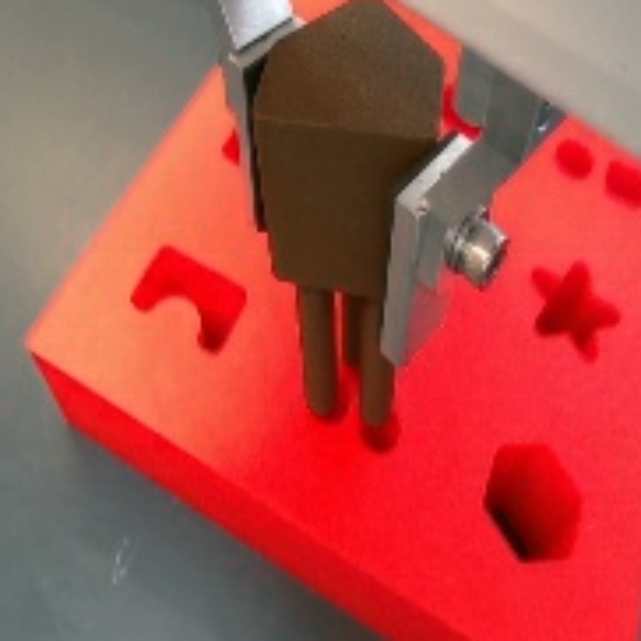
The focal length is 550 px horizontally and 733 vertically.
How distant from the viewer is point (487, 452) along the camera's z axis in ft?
0.652

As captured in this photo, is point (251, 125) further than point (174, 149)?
No

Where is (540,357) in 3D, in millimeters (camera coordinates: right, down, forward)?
(87, 11, 218)

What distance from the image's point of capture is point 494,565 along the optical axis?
18.1cm

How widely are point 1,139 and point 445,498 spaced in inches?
11.44

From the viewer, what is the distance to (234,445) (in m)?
0.193

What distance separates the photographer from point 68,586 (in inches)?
8.49

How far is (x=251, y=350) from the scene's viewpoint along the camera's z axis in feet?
0.693

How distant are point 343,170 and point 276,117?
0.68 inches

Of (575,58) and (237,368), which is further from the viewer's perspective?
(237,368)

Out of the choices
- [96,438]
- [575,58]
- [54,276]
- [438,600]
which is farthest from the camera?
[54,276]

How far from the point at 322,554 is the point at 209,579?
59mm

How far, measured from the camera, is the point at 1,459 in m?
0.237

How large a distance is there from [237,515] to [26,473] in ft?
0.329

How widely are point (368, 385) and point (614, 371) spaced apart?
0.357 feet

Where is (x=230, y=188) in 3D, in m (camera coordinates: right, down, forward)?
(-0.040, -0.044, 0.247)

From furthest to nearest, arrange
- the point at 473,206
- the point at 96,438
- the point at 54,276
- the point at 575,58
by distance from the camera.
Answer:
the point at 54,276 → the point at 96,438 → the point at 473,206 → the point at 575,58

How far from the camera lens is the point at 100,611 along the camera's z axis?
0.212 metres

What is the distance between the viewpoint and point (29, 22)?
365 millimetres

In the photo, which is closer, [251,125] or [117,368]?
[251,125]

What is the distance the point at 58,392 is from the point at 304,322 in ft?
0.395

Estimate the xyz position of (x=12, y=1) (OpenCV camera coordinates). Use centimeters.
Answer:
(-20.7, -16.0, 37.3)

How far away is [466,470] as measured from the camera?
0.641 feet
